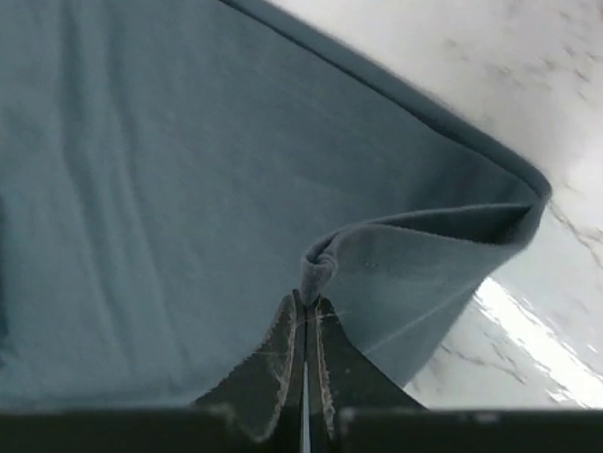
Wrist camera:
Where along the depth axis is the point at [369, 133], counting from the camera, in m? It's 0.246 metres away.
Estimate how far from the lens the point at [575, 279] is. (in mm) 218 millimetres or so.
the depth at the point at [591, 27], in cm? Roughly 19.2 centimetres from the viewpoint.
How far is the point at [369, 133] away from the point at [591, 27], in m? The distance is about 0.096 metres.
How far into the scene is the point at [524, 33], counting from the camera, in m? Its depth is about 0.203 metres.
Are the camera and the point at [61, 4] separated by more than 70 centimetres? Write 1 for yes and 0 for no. 0
